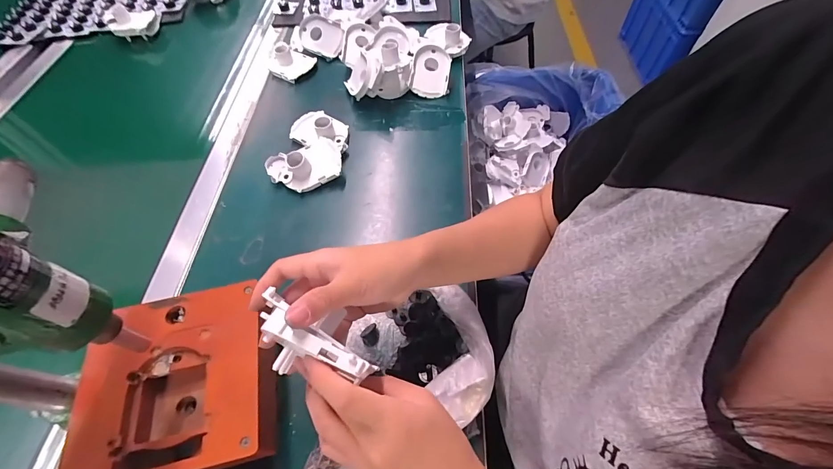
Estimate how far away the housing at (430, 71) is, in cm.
59.3
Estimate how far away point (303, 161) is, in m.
0.48
